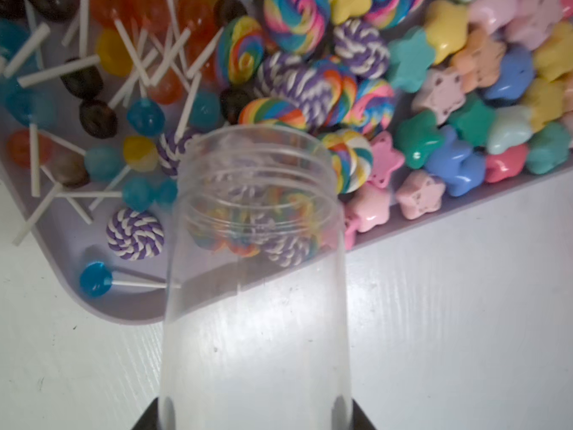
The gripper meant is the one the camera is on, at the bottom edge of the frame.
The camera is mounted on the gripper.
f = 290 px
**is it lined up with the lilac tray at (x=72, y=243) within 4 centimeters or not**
no

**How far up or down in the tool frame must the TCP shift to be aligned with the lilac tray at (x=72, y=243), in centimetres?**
up by 2.9 centimeters

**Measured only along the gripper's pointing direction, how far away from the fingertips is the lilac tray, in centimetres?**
~6.4 centimeters

